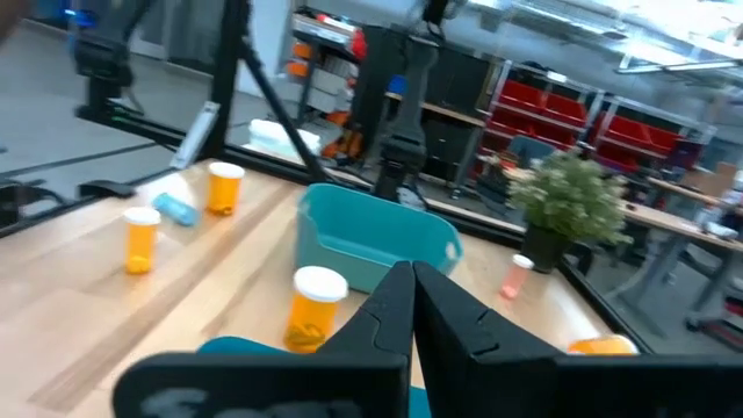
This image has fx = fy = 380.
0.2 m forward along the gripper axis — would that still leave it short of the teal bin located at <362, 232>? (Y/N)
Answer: Y
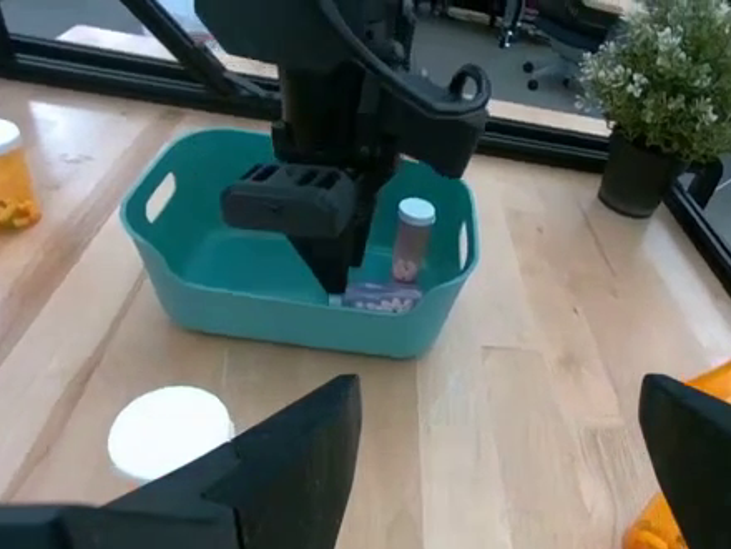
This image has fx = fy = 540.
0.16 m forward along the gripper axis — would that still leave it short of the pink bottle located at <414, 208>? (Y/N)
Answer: Y
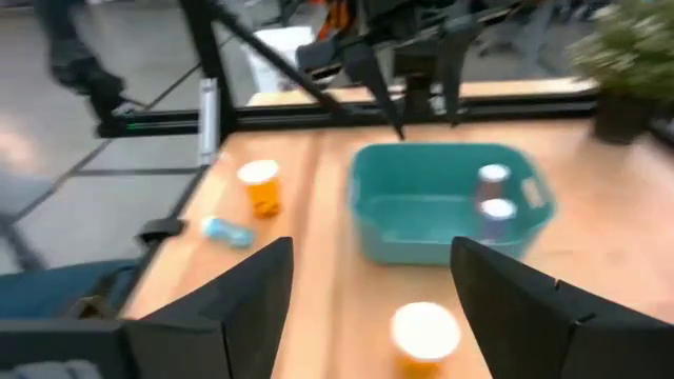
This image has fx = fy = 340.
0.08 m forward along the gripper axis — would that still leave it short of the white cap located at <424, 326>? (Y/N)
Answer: Y
